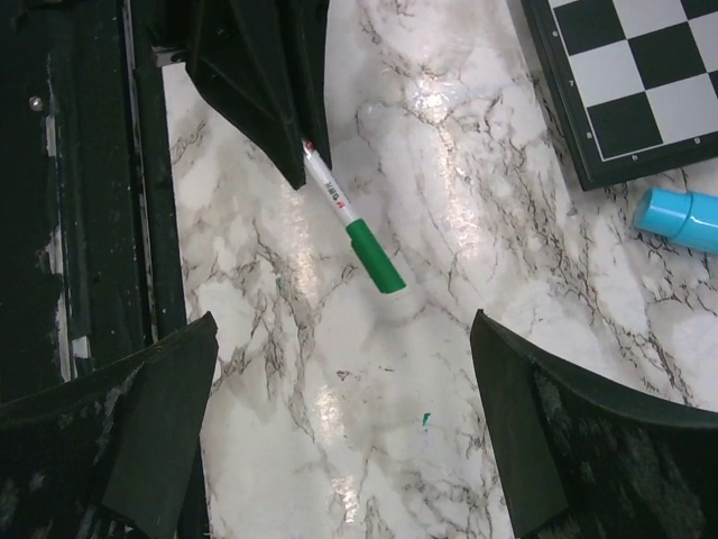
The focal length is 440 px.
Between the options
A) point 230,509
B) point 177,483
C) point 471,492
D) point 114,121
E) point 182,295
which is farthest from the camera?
point 114,121

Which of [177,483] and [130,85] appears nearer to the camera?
[177,483]

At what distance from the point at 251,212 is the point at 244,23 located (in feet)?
0.501

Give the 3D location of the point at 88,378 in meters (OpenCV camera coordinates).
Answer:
(-0.059, 0.023, 0.094)

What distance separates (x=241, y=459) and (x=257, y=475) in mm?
15

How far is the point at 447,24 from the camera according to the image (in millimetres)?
314

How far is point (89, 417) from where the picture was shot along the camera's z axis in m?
0.077

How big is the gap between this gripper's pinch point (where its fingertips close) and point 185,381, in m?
0.053

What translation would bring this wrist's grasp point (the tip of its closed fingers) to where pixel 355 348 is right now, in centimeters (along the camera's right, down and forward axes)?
(0.1, 3.2, 14.7)

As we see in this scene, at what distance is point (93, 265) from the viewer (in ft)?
1.109

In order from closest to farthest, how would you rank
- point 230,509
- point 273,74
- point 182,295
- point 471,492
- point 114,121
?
1. point 273,74
2. point 471,492
3. point 230,509
4. point 182,295
5. point 114,121

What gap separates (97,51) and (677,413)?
0.447 meters

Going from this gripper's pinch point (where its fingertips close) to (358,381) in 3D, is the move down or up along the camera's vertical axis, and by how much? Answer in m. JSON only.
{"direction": "down", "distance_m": 0.053}

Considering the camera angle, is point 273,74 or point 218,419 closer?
point 273,74

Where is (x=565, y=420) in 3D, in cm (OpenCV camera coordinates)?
(3.8, 2.7, 8.1)

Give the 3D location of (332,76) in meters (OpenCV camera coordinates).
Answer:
(-0.022, -0.144, 0.324)

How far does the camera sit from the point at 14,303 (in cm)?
34.0

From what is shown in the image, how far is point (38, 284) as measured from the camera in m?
0.339

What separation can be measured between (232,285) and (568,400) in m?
0.268

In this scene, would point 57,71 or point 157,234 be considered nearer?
point 157,234

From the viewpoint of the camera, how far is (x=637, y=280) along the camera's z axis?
0.894ft

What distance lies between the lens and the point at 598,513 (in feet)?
0.231

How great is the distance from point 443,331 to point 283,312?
0.111m

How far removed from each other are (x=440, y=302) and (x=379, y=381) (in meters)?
0.065

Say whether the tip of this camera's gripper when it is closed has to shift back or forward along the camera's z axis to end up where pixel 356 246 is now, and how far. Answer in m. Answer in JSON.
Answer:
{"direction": "forward", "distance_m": 0.076}

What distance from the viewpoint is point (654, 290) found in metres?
0.270

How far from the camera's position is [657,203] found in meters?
0.252
